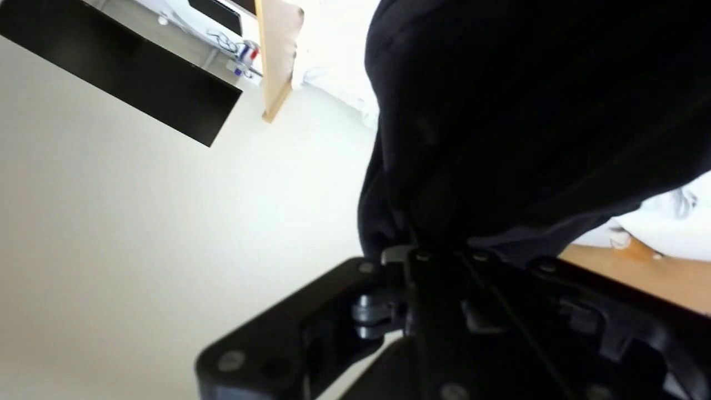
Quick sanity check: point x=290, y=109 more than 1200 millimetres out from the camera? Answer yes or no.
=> Yes
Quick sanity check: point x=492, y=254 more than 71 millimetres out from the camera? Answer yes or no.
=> Yes
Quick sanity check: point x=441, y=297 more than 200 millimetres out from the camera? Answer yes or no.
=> No
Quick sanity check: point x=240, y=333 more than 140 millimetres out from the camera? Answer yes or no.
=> No
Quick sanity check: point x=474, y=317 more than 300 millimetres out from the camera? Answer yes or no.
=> No
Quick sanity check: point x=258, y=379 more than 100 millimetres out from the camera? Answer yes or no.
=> No
